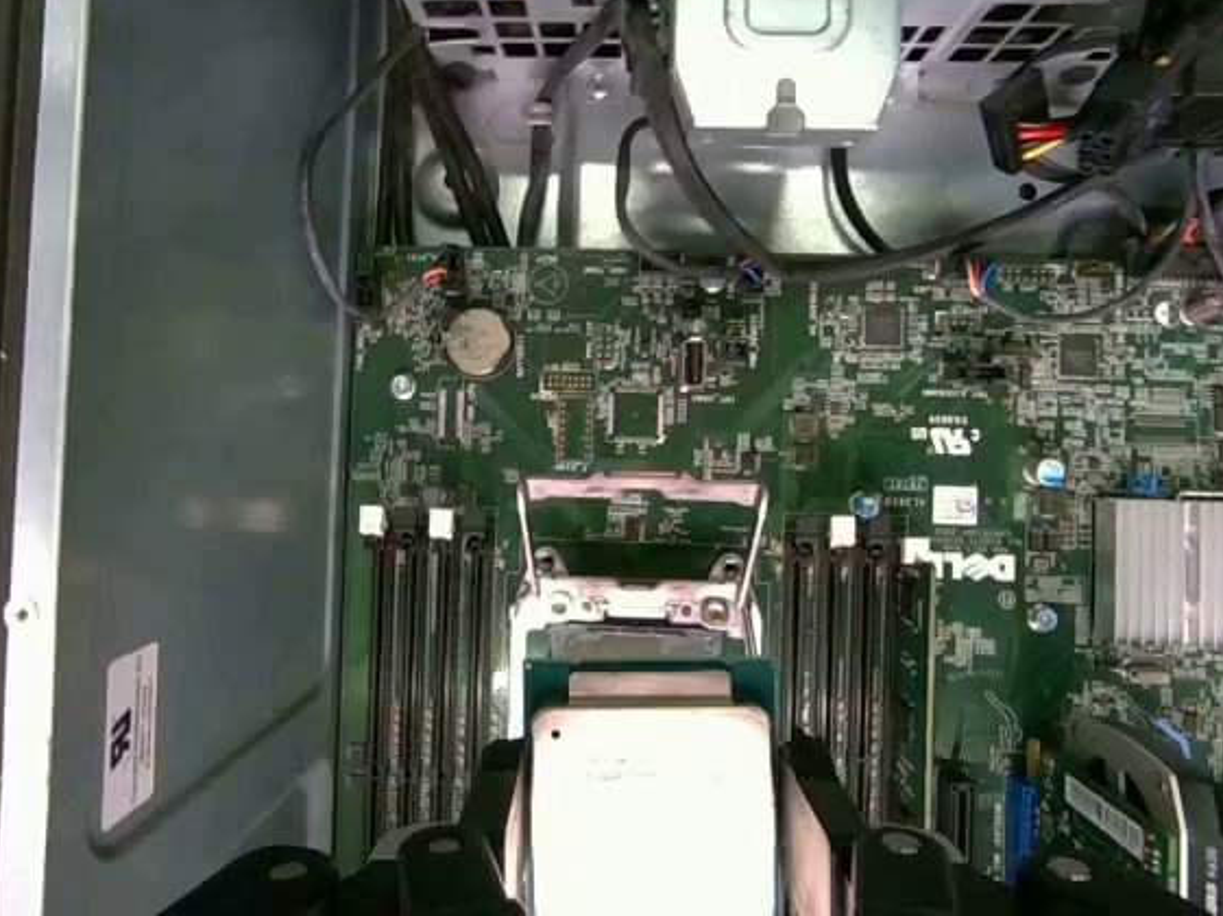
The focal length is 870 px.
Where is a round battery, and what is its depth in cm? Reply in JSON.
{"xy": [474, 341], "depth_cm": 26.2}
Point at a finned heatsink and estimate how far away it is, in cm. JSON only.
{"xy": [1178, 570], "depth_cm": 24.3}
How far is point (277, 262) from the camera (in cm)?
22.0
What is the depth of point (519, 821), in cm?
13.4
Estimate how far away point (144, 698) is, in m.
0.163
